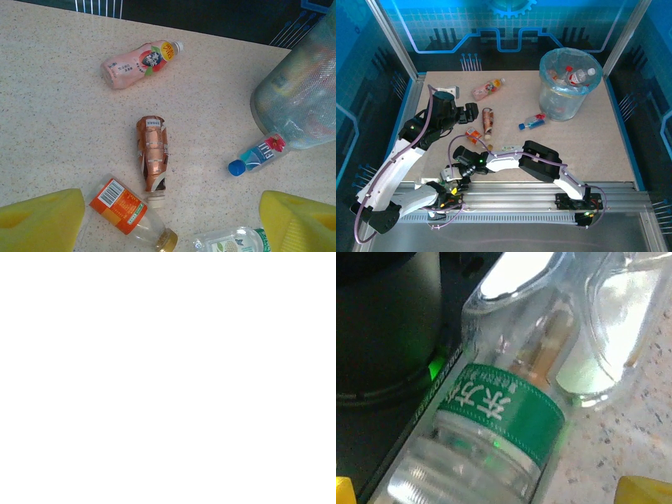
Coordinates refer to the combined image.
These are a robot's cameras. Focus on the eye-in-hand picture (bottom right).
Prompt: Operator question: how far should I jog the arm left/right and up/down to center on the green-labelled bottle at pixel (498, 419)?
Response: right: 0.4 centimeters, up: 1.8 centimeters

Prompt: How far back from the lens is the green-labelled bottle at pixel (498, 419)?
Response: 9.5 centimeters

